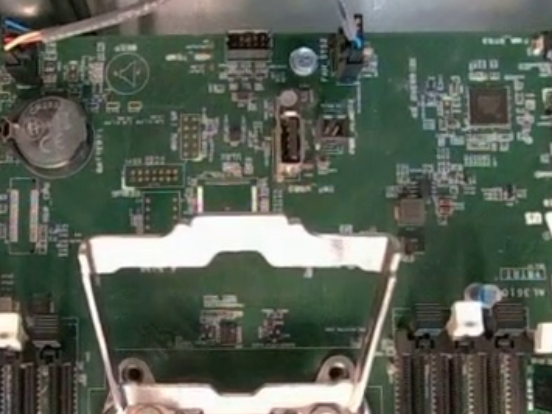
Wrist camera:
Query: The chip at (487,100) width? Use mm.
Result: 11 mm.
